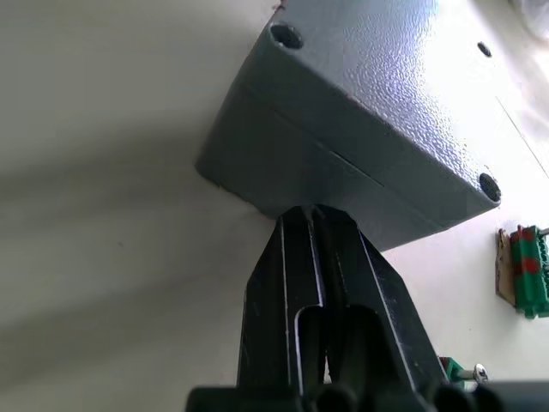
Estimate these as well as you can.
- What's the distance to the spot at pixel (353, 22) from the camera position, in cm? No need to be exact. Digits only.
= 8
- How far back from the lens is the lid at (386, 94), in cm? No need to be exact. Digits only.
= 8
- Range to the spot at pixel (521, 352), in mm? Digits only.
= 147
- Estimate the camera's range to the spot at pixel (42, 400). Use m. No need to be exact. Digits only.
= 0.07
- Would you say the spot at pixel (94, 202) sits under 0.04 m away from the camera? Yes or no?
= No.
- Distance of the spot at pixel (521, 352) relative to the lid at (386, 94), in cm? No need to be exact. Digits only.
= 14
